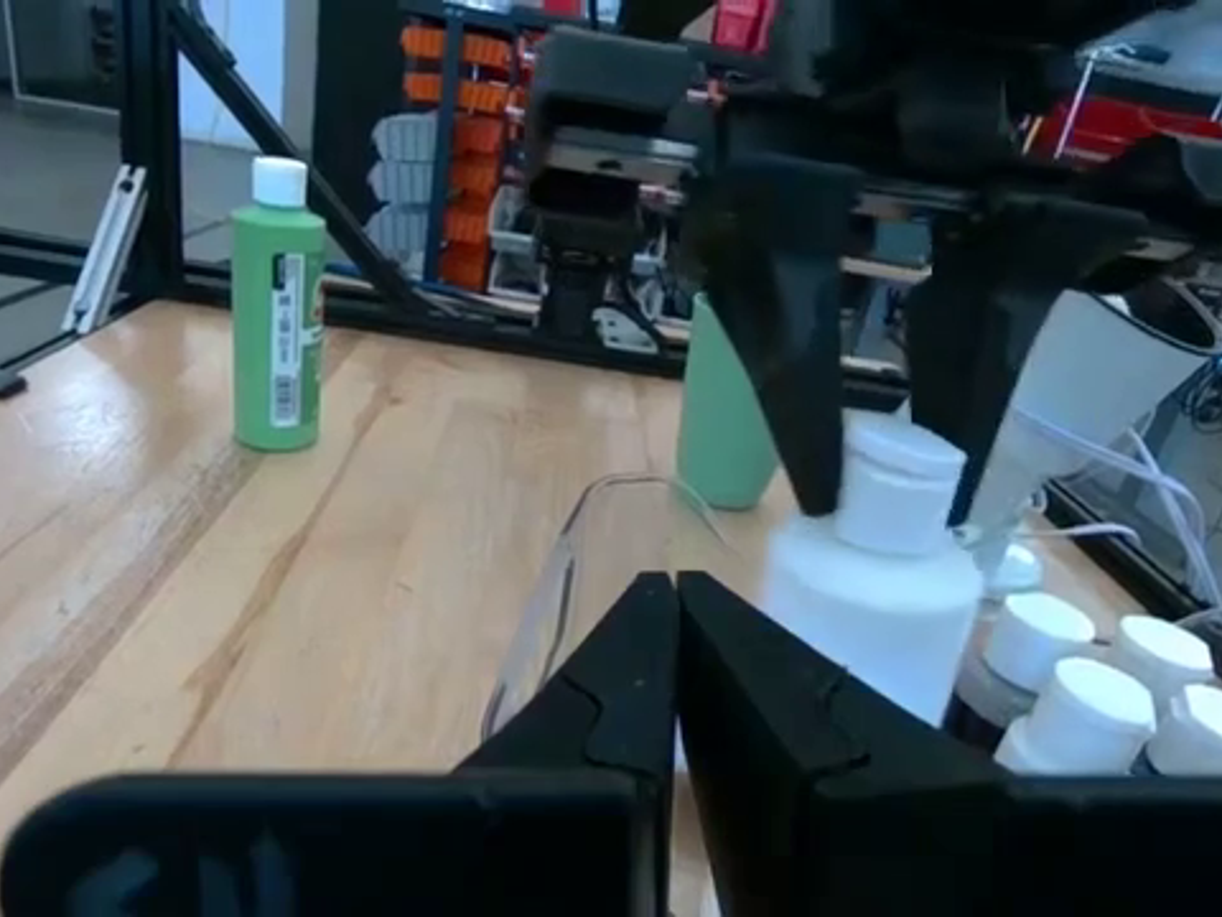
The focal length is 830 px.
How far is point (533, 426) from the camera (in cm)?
59.3
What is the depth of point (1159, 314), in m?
0.429
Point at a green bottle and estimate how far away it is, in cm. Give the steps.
Position in the image: (273, 304)
Edge pixels: (272, 452), (280, 156)
Size in the image = sqrt((280 - 272)^2 + (452 - 156)^2) = 296 px
Real size ≈ 16.5 cm
Depth = focal length * real size / size in the image = 830 * 16.5 / 296 = 46.3 cm
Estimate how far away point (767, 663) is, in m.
0.077
